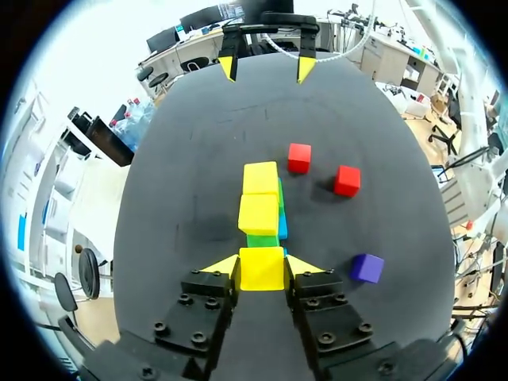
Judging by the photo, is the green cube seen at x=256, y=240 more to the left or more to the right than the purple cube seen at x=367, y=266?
left
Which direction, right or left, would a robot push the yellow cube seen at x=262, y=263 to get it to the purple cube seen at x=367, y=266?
right
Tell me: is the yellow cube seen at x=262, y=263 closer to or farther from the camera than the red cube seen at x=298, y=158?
closer
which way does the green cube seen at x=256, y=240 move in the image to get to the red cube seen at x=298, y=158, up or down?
up
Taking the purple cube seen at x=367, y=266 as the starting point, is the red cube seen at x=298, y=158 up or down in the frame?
up
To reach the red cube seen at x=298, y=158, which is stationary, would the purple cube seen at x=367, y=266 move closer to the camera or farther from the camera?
farther
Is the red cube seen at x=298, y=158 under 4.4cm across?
yes
